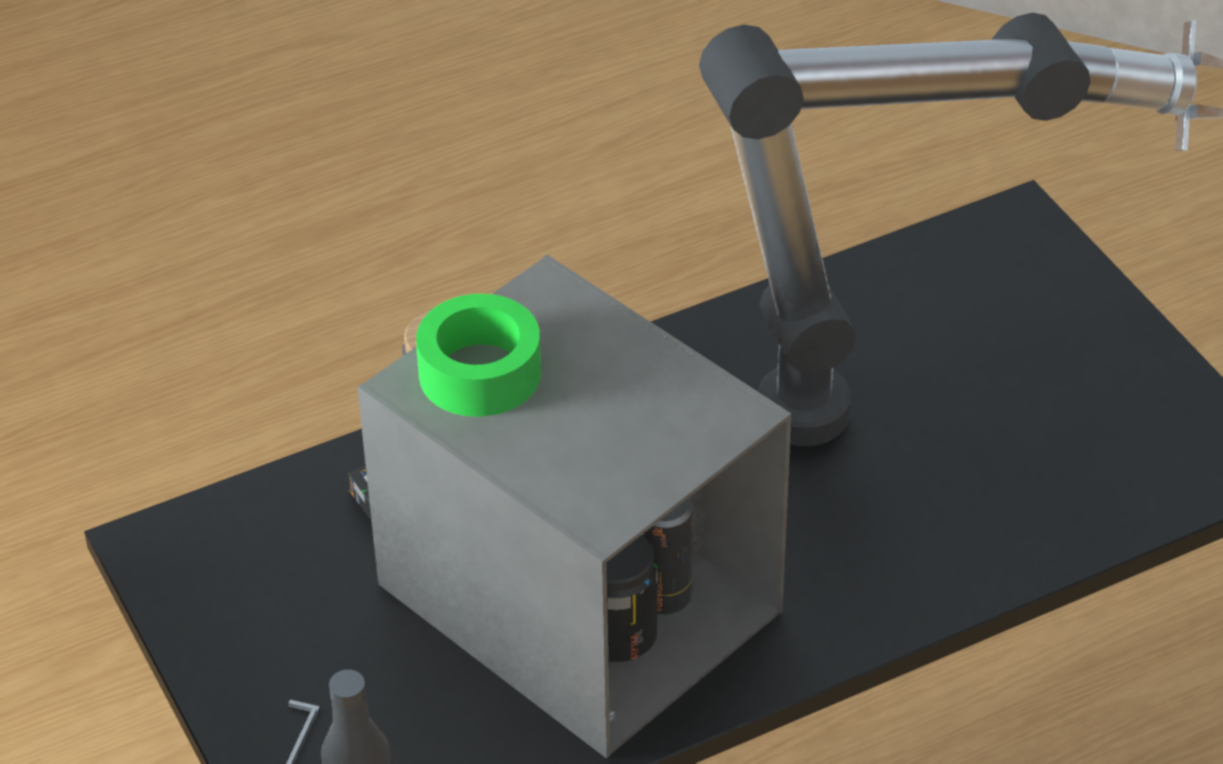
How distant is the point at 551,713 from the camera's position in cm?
272.5

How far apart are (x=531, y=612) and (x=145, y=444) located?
173.4 cm

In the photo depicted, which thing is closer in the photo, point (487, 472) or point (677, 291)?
point (487, 472)

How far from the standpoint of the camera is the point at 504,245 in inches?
179.48

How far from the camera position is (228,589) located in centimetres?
284.5

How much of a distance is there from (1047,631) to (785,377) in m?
1.18

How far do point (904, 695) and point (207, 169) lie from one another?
152.7 centimetres

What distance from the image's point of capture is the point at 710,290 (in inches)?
176.35

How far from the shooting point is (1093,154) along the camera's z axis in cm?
469.7

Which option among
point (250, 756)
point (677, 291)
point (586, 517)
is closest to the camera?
point (586, 517)

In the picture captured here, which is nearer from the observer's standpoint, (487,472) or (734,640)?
(487,472)

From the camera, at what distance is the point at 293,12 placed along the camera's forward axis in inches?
196.46

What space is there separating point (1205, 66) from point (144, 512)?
115.4 centimetres

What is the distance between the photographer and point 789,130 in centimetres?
269.6

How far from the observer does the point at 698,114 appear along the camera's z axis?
478.2 centimetres

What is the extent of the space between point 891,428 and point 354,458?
0.56 meters

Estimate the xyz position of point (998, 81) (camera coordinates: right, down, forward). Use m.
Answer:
(0.372, -0.288, 2.769)

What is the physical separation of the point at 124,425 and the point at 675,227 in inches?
36.61

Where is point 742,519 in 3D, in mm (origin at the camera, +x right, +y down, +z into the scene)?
(126, 132, 2768)

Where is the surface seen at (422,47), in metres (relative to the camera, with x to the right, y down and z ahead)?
(-0.322, -0.571, 4.918)

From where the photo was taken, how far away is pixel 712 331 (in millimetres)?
3096

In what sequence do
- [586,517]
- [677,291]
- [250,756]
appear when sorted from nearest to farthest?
[586,517]
[250,756]
[677,291]
